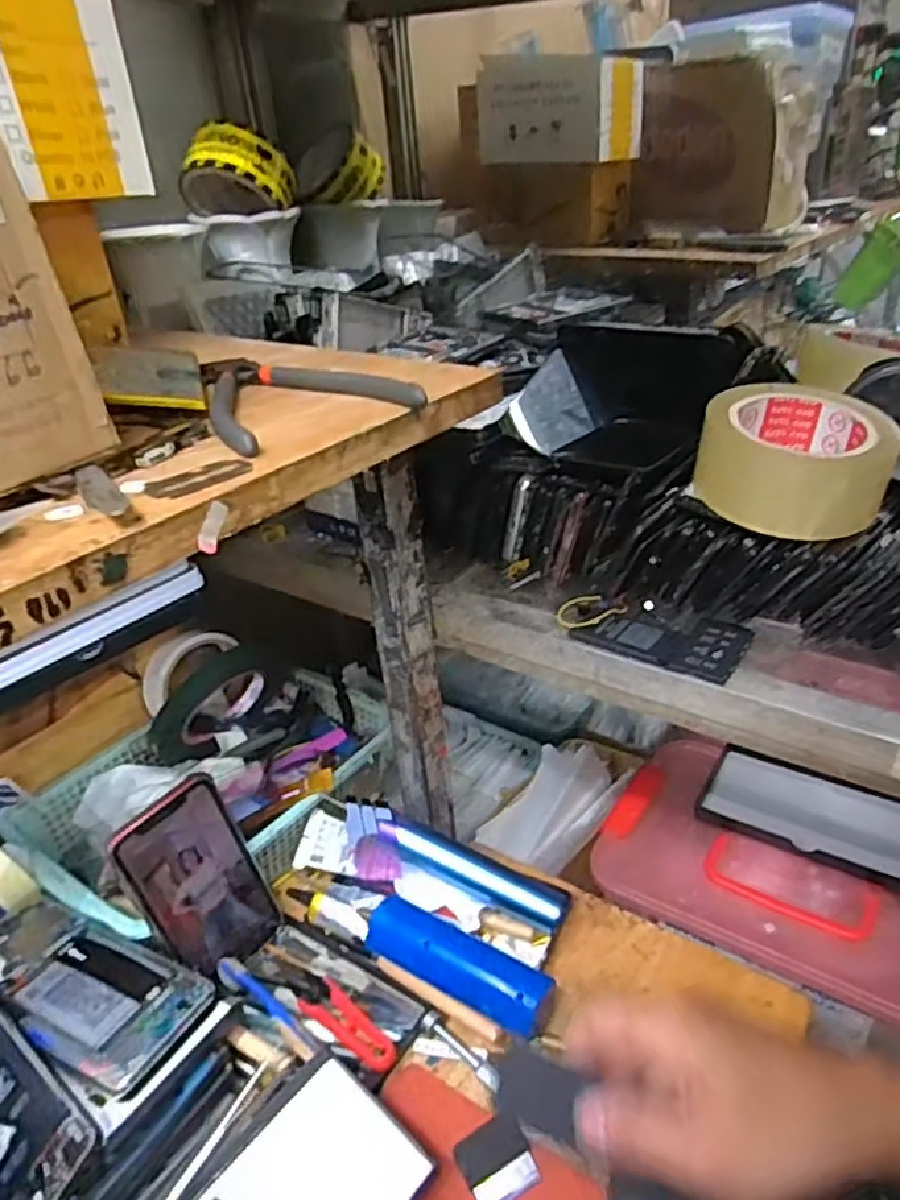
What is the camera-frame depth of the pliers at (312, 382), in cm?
39.1
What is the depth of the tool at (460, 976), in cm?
52.3
